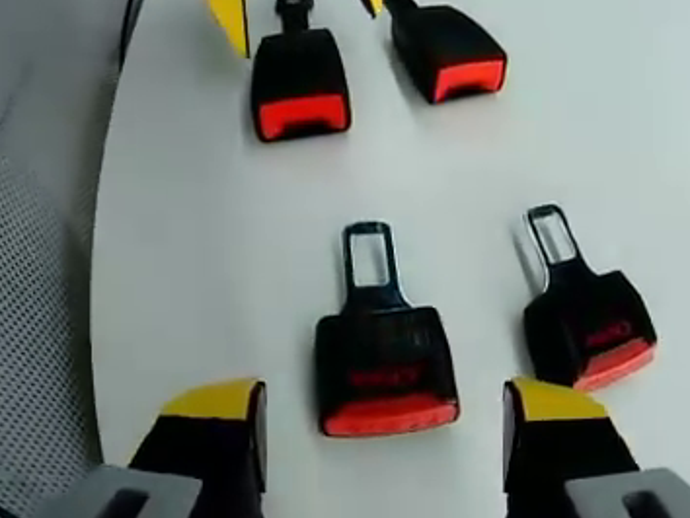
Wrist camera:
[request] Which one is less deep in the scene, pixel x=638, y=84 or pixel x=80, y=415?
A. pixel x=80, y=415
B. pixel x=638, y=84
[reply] A
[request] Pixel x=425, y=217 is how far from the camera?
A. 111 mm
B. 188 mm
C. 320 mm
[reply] B
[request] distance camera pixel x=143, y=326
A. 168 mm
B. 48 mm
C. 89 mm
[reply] A
